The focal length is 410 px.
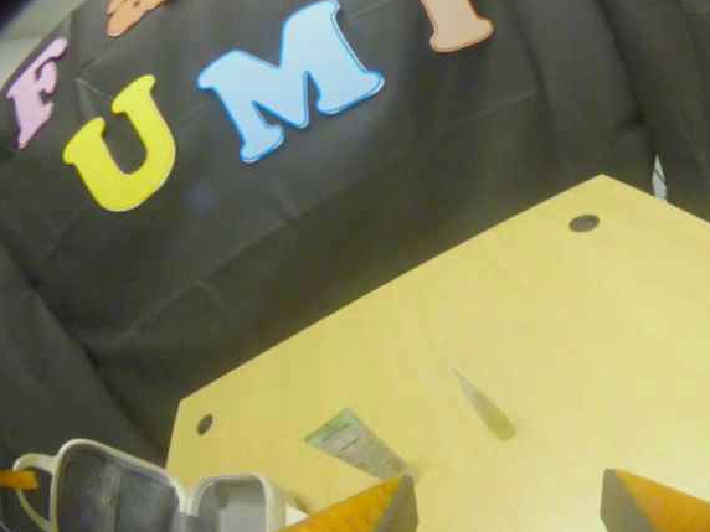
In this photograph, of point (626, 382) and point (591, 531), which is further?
point (626, 382)

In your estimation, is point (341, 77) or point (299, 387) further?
point (341, 77)

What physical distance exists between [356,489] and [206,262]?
780 mm

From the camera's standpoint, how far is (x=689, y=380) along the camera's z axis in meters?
0.266

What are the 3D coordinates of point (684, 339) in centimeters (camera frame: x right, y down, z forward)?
(33.6, 8.5, 30.4)

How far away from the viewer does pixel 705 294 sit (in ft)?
1.067

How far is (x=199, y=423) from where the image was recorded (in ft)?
2.493

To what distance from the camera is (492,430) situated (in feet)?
1.155

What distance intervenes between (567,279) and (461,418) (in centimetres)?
26.4

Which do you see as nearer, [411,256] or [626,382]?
[626,382]

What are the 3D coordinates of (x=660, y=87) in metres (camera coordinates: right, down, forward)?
(0.593, -0.467, 0.588)

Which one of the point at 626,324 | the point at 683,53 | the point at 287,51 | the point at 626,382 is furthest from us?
the point at 287,51

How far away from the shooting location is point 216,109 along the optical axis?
36.08 inches

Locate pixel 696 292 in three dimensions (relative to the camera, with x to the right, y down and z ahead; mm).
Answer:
(388, 28, 336)

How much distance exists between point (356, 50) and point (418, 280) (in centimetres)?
65.2

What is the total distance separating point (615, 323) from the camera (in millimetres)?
383

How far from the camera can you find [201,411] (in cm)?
79.8

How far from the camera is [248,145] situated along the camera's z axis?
93.4cm

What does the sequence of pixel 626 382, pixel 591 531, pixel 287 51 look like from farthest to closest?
pixel 287 51 → pixel 626 382 → pixel 591 531

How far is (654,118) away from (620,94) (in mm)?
113

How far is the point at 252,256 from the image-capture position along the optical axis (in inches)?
39.30

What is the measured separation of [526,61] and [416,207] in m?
0.508

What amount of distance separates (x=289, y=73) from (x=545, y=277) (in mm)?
802
